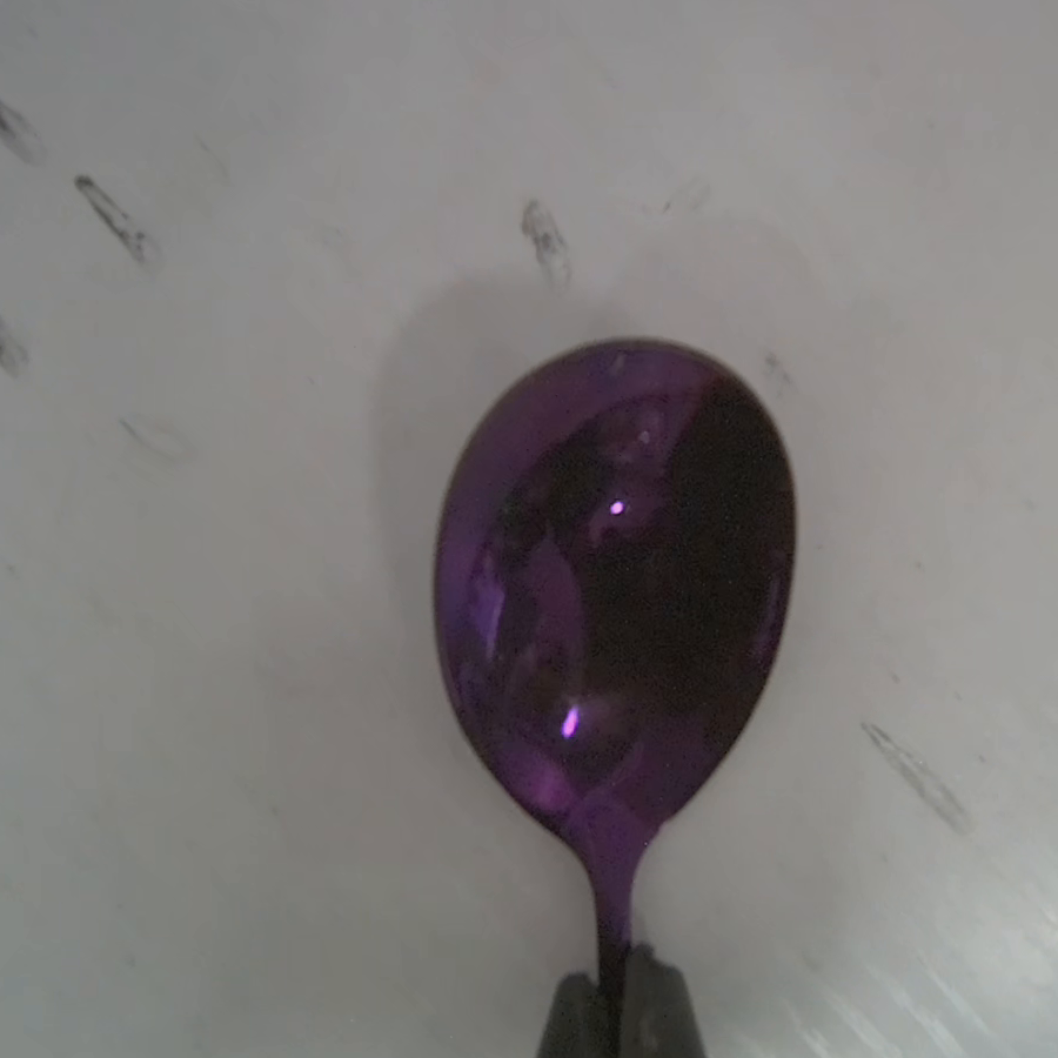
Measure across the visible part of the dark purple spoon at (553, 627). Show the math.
Real size ≈ 3.7 cm
Opposite edges: (435, 572), (746, 719)
Size in the image = √((746 - 435)² + (719 - 572)²) = 344 px
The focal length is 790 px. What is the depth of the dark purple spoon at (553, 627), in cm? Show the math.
Depth = focal length · real size / size in the image = 790 · 3.7 / 344 = 8.5 cm
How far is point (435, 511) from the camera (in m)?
0.096
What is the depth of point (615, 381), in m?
0.084
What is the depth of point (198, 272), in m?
0.097
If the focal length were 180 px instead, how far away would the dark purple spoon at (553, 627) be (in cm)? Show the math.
Depth = focal length · real size / size in the image = 180 · 3.7 / 344 = 1.9 cm
